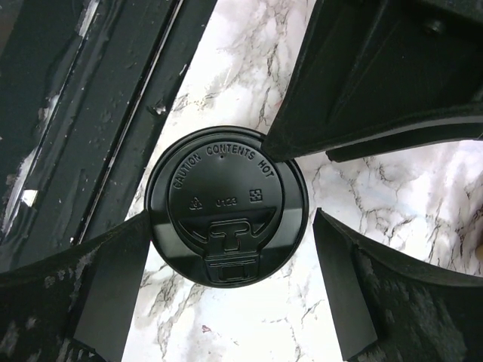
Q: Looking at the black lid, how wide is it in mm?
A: 80 millimetres.
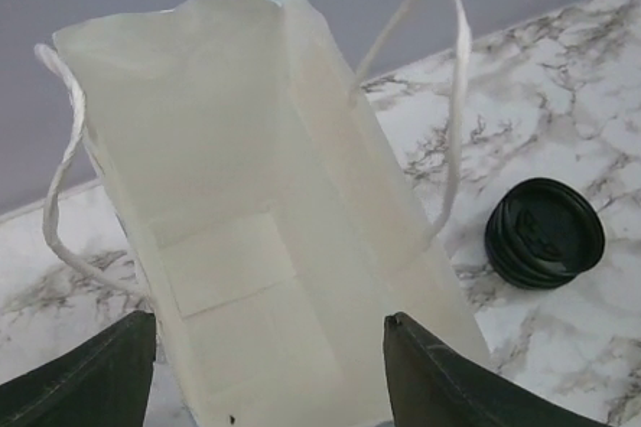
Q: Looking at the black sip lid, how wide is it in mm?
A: 98 millimetres.
